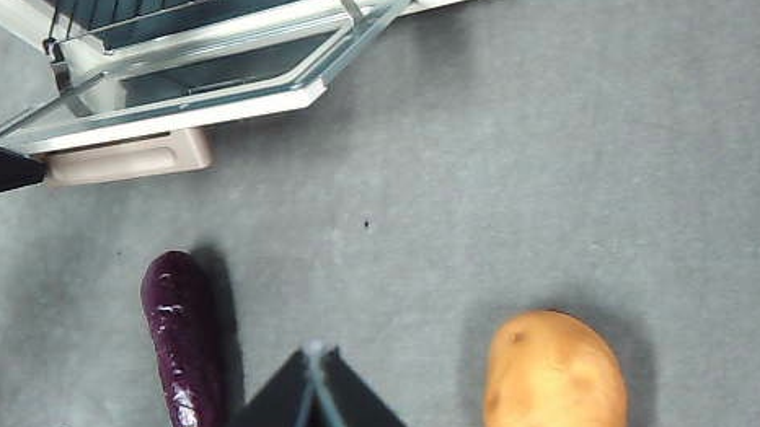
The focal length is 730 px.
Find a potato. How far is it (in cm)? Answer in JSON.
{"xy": [556, 390], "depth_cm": 32.9}
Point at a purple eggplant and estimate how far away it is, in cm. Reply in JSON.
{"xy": [175, 287], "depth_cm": 49.7}
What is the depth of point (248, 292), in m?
0.504
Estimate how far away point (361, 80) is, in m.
0.514
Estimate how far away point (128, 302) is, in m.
0.557
